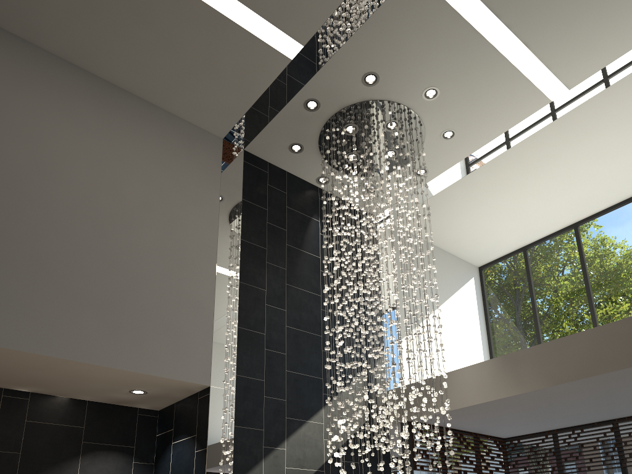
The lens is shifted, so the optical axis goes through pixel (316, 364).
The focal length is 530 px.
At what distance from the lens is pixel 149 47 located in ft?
17.3

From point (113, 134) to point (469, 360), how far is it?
602 centimetres

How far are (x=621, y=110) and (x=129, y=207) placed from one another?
5641 mm

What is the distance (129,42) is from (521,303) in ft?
22.0

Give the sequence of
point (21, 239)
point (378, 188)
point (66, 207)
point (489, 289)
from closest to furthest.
1. point (21, 239)
2. point (66, 207)
3. point (378, 188)
4. point (489, 289)

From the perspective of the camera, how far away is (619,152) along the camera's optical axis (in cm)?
681

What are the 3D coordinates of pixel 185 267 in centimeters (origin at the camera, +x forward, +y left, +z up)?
(567, 139, 104)

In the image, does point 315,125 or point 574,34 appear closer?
point 574,34

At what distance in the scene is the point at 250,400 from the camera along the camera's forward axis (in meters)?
5.75

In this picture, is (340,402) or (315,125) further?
(315,125)

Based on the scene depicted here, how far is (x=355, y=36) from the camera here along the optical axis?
5.21 metres

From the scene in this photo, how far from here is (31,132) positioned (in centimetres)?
498

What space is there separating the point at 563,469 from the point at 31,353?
6.95 metres

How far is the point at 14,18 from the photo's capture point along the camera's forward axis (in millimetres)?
4975

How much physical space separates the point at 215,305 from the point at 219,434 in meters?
1.41

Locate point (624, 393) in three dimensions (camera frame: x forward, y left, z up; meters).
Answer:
(6.00, -3.48, -0.32)

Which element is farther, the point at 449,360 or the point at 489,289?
the point at 489,289

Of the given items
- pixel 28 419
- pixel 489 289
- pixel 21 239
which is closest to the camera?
pixel 21 239

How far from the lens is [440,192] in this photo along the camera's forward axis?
7547 mm

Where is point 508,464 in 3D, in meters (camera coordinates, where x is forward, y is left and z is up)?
(8.36, -3.02, -1.56)

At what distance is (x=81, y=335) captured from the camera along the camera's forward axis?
4779 millimetres

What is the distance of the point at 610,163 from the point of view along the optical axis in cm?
701

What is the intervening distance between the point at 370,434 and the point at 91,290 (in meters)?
3.69
